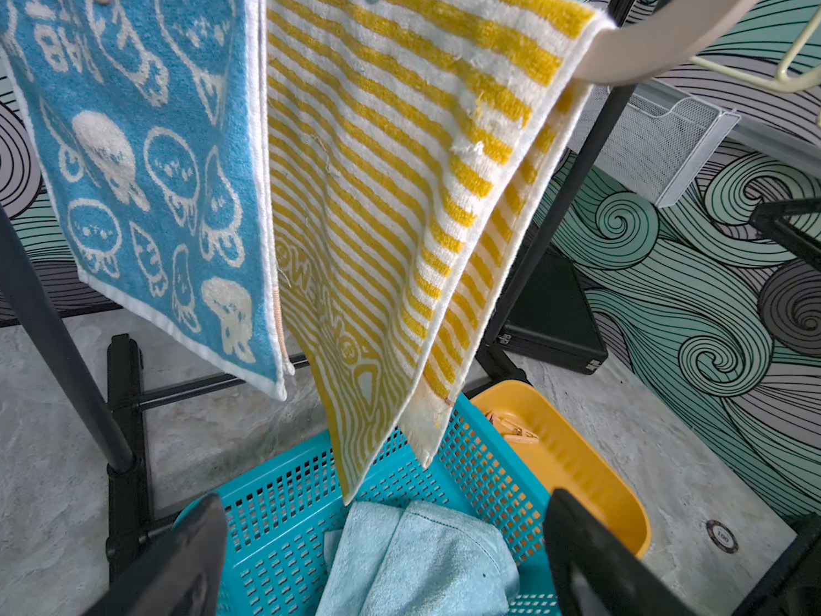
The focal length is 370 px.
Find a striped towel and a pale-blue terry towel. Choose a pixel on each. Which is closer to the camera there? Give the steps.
Striped towel: at (427, 98), depth ≈ 18.4 cm
Pale-blue terry towel: at (419, 559), depth ≈ 39.9 cm
Comparison: 18.4 < 39.9
Closer: striped towel
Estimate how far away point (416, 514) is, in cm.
43.5
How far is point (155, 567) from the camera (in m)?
0.07
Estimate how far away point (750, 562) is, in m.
0.52
